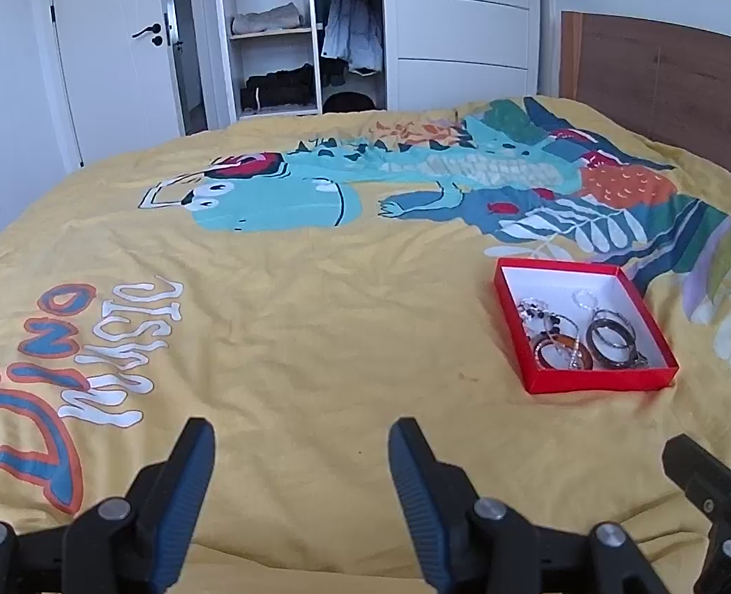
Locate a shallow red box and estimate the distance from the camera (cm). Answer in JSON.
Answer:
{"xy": [598, 381], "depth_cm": 40.8}

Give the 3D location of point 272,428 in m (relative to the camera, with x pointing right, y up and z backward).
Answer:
(-0.083, -0.119, -0.369)

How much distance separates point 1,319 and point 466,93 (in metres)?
1.861

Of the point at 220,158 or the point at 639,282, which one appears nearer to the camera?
the point at 639,282

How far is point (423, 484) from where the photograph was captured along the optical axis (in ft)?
0.292

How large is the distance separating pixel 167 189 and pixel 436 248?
0.635m

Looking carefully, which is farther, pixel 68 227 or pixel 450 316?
pixel 68 227

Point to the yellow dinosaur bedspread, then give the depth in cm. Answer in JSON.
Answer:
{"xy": [309, 334], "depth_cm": 48.8}

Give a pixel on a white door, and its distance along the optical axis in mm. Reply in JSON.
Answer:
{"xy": [114, 27], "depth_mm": 1545}

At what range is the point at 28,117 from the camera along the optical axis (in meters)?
1.613

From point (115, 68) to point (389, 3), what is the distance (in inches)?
54.20

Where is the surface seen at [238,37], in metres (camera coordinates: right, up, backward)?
(-0.492, 1.104, -1.507)

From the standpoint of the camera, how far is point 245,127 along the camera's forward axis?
125.5 centimetres

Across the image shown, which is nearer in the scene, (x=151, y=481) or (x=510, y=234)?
(x=151, y=481)

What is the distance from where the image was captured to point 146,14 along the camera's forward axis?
1.492m

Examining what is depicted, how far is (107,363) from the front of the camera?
1.374 feet

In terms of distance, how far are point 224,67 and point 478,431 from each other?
1660 millimetres

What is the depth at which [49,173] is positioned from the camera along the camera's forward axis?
1876 mm

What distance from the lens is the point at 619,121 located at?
4.112 feet

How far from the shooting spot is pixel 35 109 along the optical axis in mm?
1666
